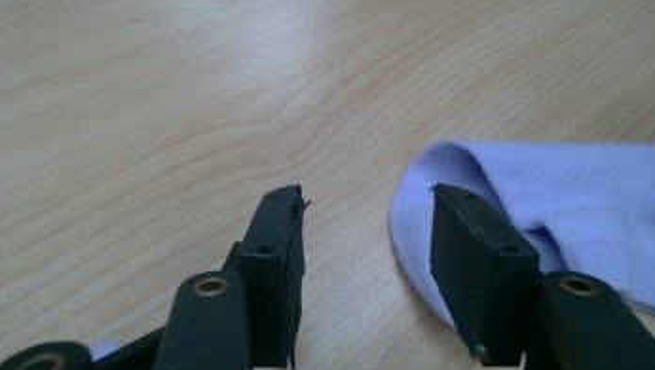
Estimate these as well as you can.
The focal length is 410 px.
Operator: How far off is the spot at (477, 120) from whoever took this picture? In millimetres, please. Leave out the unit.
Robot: 196
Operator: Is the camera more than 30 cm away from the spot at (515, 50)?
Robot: no
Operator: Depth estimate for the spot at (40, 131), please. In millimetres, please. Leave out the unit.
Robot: 184
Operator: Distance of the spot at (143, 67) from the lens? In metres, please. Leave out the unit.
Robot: 0.211
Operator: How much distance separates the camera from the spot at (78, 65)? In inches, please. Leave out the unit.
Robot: 8.3
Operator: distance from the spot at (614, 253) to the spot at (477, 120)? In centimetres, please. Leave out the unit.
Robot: 8.4
